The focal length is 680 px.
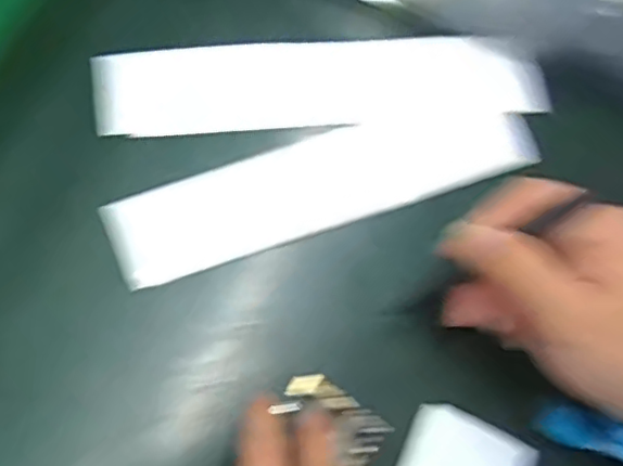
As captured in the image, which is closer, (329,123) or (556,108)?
(329,123)

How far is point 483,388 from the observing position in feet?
1.128

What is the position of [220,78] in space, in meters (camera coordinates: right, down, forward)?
(-0.051, -0.084, 0.377)

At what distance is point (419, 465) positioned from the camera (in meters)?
0.324

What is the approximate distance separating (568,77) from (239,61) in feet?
0.587

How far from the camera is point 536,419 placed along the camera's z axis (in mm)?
338

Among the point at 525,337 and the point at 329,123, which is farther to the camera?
the point at 329,123

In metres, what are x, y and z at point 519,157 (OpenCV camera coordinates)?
(0.108, -0.039, 0.404)

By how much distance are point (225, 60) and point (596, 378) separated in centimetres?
23.8

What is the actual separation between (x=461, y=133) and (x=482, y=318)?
0.123 meters

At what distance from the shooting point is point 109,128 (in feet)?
1.171

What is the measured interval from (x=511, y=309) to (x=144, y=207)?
178 mm

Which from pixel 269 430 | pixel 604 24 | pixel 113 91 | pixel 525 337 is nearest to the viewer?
pixel 269 430

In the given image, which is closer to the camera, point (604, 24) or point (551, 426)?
point (551, 426)

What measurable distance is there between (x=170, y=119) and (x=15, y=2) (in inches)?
5.71

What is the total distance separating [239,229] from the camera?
354 mm

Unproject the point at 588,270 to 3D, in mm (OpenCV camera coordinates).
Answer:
(109, 17, 304)

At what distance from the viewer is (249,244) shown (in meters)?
0.352

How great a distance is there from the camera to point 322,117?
38.4 centimetres

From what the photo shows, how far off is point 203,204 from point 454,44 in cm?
17.4

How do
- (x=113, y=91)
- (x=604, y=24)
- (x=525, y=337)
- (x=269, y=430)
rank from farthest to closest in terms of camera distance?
(x=604, y=24) → (x=113, y=91) → (x=525, y=337) → (x=269, y=430)

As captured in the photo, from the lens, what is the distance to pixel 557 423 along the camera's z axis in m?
0.334

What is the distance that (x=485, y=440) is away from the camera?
33.6 cm
